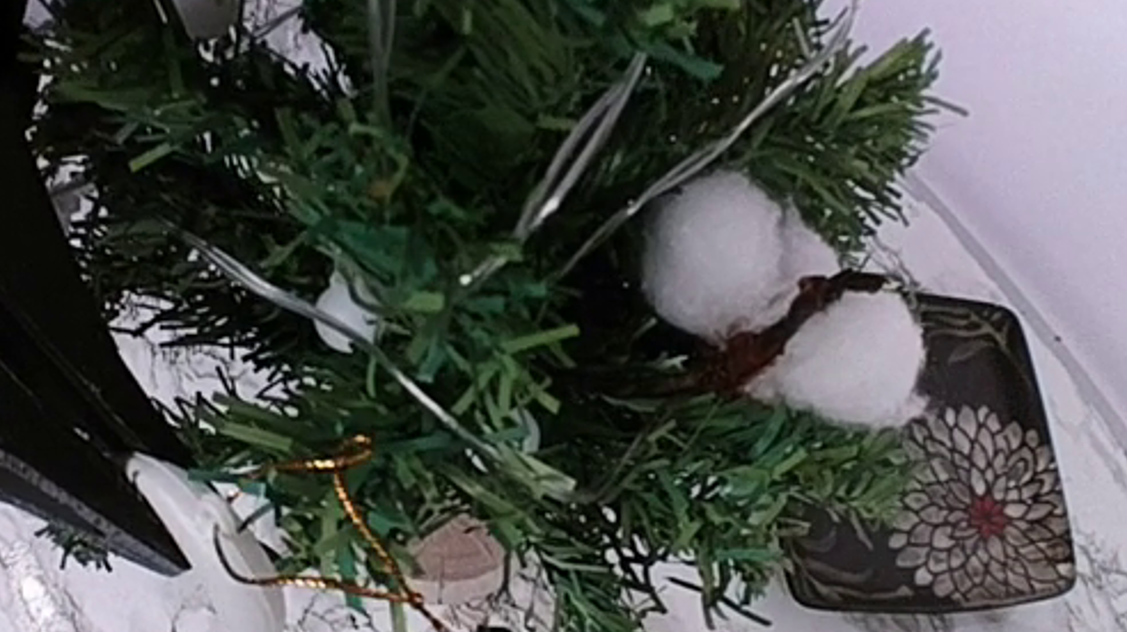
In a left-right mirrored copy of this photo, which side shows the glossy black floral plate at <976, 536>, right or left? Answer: left
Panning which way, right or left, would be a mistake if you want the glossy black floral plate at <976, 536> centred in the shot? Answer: left
